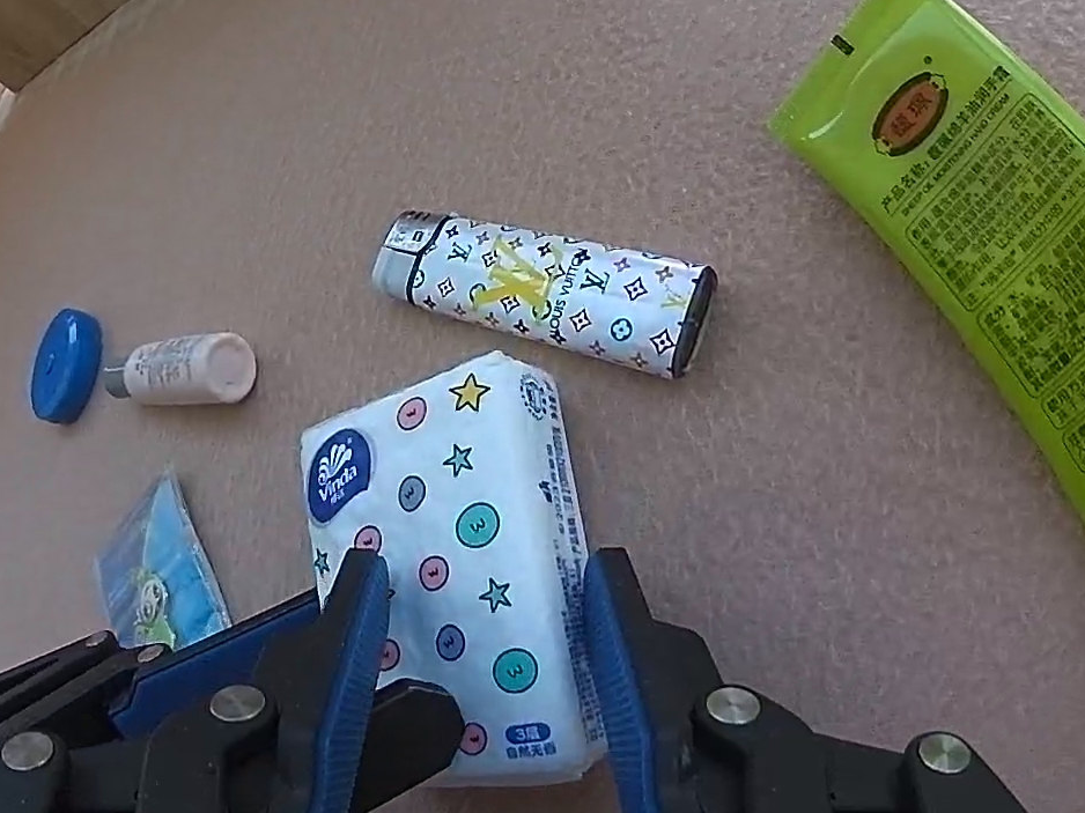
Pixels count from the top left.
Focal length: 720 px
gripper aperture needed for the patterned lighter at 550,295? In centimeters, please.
I'd estimate 2 cm.
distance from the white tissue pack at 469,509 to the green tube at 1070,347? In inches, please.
About 4 in apart.
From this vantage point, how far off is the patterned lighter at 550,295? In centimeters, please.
The patterned lighter at 550,295 sits about 14 cm away.
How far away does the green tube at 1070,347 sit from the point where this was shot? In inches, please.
Roughly 3 in from the viewpoint.
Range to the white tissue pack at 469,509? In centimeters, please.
Somewhere near 12 cm.
